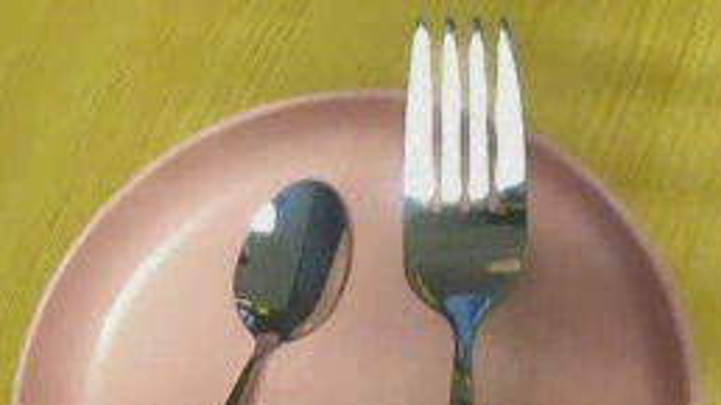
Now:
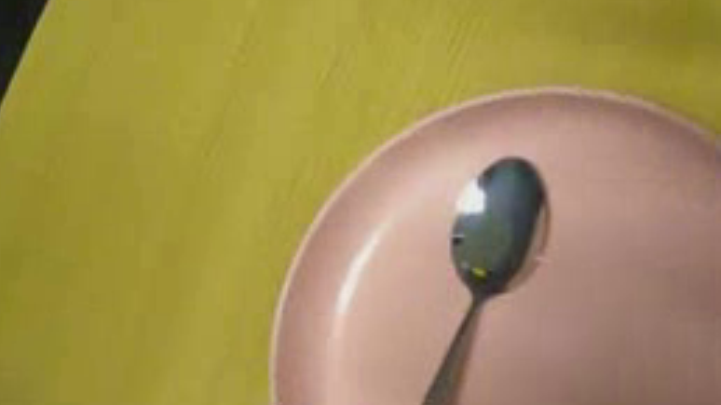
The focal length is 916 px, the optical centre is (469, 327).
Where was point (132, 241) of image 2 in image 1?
out of view
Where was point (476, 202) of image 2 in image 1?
[266, 230]
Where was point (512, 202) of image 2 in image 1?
[307, 232]
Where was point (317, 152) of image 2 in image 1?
[88, 170]
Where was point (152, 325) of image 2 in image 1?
out of view
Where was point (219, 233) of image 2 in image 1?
out of view
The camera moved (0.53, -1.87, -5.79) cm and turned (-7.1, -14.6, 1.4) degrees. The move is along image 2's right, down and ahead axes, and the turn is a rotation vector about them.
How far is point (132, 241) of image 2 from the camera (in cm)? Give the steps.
Match in image 1: out of view, so can't triangulate
Depth ≈ 46.1 cm
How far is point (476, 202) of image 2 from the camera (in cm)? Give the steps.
Match in image 1: (266, 230)
Lens distortion: too large to triangulate
Depth ≈ 35.2 cm
